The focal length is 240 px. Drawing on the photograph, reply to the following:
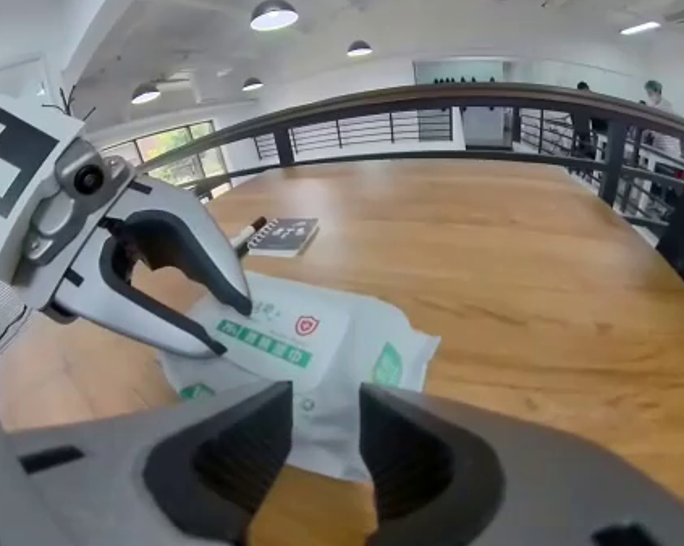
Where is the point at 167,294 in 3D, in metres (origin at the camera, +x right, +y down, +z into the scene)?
(-0.241, 0.032, 0.290)

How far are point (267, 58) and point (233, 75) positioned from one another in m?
0.978

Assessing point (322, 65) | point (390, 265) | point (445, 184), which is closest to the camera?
point (390, 265)

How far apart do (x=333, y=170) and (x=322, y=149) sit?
6191mm

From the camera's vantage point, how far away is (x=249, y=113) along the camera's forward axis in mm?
6029

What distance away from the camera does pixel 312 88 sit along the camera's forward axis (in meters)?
5.374

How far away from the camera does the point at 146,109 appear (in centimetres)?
371.7

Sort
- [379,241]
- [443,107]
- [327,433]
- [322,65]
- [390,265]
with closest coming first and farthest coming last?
[327,433]
[390,265]
[379,241]
[443,107]
[322,65]

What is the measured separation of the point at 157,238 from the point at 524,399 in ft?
0.888

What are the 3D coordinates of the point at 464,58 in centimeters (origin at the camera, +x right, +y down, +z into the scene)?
(299.3, -499.0, 430.3)

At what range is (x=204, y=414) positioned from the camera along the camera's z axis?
60 millimetres

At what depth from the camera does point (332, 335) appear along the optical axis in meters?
0.155

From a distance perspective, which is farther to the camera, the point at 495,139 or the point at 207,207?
the point at 495,139

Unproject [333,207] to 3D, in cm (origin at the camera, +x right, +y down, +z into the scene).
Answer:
(-1.5, -12.6, 45.8)

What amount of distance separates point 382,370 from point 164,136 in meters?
7.516

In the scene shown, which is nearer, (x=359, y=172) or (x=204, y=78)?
(x=359, y=172)

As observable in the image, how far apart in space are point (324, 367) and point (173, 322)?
88mm

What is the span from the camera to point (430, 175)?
0.561 metres

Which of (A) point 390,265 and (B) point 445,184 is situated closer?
(A) point 390,265

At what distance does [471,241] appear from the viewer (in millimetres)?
299

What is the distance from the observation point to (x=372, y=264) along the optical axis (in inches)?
11.23

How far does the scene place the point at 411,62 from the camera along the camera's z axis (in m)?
4.552

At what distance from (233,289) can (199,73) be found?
6.709 metres
